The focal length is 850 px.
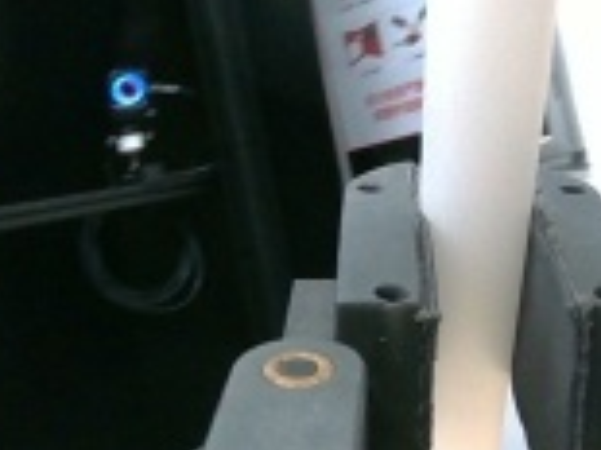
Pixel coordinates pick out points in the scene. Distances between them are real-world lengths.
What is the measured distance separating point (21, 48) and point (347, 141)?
2.278 ft

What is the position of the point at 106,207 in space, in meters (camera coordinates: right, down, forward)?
(-0.353, -0.035, 1.608)

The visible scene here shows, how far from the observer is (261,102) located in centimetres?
176.8

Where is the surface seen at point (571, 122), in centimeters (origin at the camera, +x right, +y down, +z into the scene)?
(49.7, -18.8, 149.2)

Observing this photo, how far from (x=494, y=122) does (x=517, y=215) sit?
0.039 ft

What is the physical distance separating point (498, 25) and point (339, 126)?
1802 mm

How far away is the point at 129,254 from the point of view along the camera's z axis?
1660 millimetres

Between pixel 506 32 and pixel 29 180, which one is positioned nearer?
pixel 506 32

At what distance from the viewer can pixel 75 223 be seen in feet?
5.189

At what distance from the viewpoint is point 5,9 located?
59.86 inches

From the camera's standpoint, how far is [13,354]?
148.6 centimetres

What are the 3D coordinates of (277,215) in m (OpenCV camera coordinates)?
(-0.042, -0.022, 1.743)

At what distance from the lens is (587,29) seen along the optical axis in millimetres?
1430

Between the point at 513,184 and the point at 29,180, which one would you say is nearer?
the point at 513,184

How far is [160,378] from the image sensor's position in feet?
5.528

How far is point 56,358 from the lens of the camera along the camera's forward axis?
5.061 ft

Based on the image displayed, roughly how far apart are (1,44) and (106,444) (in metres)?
0.735

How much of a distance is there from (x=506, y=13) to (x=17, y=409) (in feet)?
4.998

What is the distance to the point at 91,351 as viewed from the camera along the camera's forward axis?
1592 mm

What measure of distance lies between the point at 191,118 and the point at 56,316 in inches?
18.74
